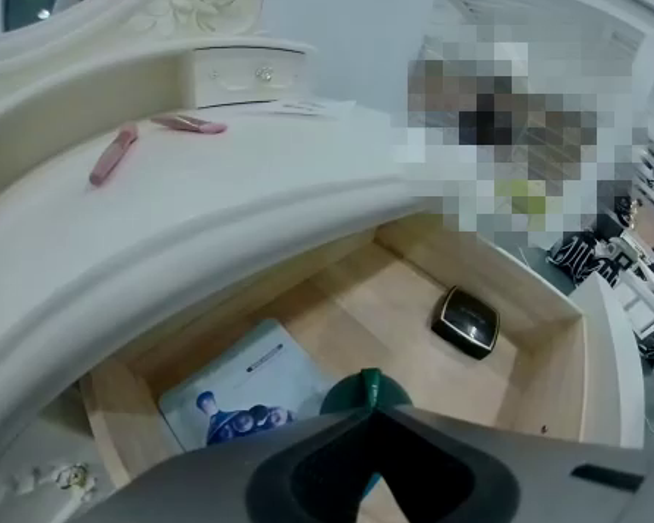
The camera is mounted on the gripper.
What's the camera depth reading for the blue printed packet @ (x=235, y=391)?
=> ~5.7 inches
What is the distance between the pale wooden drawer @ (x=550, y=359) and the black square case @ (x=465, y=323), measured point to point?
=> ~4.0 inches
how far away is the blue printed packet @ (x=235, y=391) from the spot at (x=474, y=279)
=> ~10.0 inches
